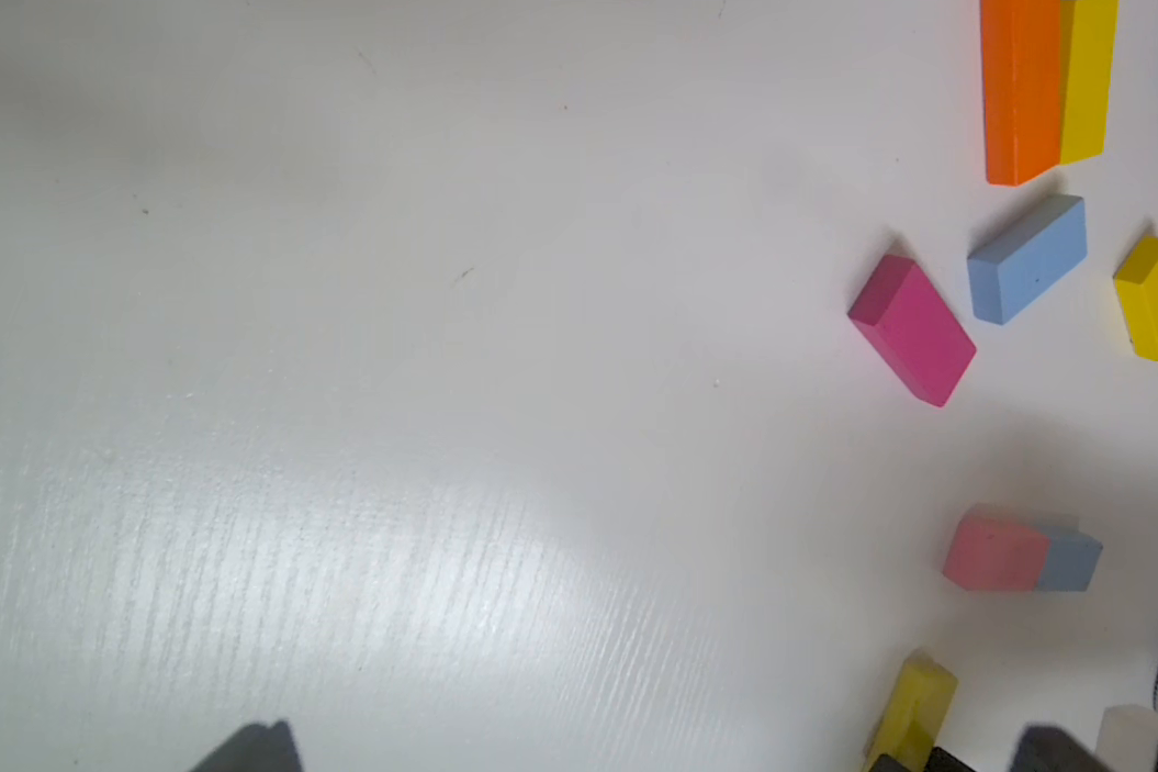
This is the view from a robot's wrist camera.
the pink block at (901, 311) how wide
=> 3.4 cm
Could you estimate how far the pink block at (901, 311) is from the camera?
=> About 27.6 cm.
